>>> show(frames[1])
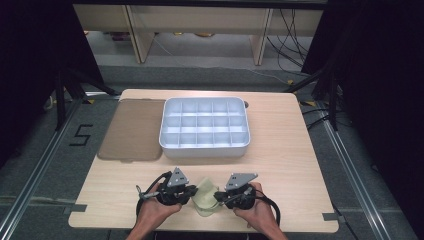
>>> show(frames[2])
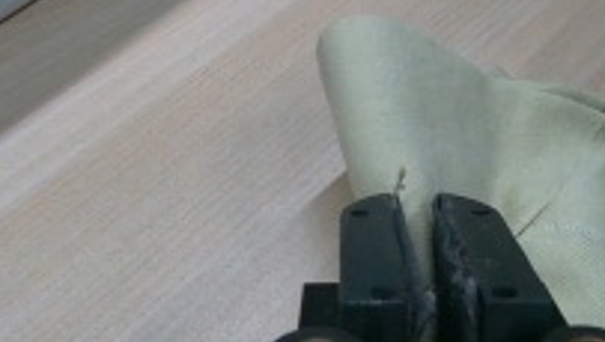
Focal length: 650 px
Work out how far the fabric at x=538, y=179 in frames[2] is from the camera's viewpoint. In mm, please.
around 132 mm
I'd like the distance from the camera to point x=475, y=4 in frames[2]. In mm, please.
around 201 mm
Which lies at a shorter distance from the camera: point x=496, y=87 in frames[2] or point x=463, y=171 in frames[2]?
point x=463, y=171 in frames[2]
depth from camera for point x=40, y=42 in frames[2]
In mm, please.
around 192 mm
